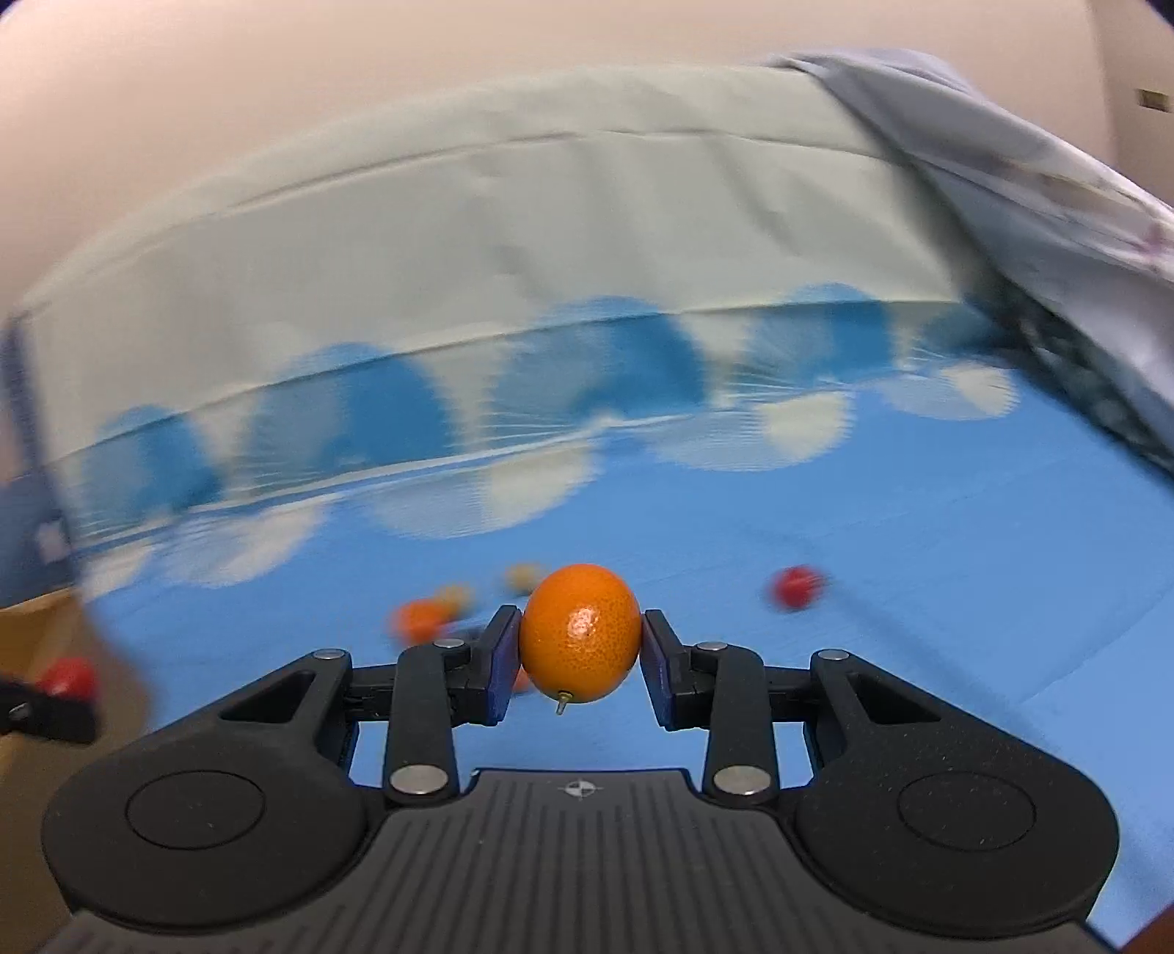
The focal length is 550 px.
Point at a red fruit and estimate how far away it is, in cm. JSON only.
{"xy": [797, 588], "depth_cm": 36.6}
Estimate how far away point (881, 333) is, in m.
0.66
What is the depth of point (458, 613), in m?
0.41
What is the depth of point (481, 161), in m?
0.52
